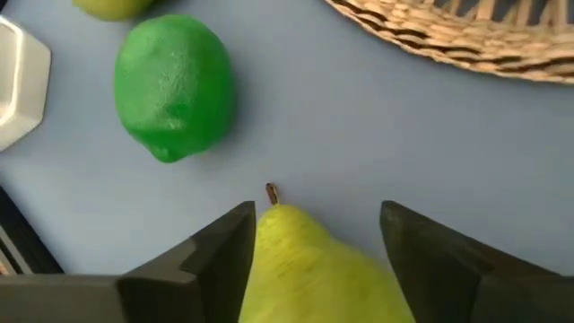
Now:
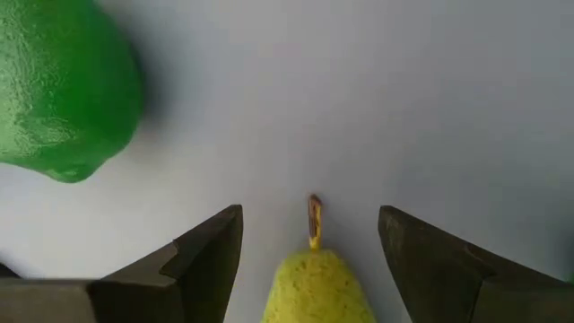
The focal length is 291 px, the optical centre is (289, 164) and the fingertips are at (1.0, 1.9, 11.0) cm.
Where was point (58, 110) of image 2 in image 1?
[184, 109]
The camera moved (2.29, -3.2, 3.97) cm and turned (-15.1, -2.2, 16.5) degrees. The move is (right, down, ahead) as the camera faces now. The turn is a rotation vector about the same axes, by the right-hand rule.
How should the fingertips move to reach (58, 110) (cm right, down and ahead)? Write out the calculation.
In image 1: (184, 109)
Lens distortion: small
Without the rotation = (184, 109) rotated by (15.1, 2.2, -16.5) degrees = (166, 60)
Shift in x = 166 − 58 = 108 px
Pixels from centre = 166 − 289 = -123 px
Depth = (focal length × move right − pixels from centre × move ahead) / shift = (291 × 2.29 − (-123) × 3.97) / 108 = (666.39 − (-488.31)) / 108 = 1154.7 / 108 = 10.7 cm
Right of the camera = (x − centre x) × depth / focal length = (58 − 289) × 10.7 / 291 = -8.5 cm
Down from the camera = (y − centre y) × depth / focal length = (110 − 164) × 10.7 / 291 = -2.0 cm
Offset = (right, down, depth) − fingertips = (-8.5, -2.0, 10.7) − (1.0, 1.9, 11.0) = (-9.5, -3.9, -0.3) cm
Between the fingers? no
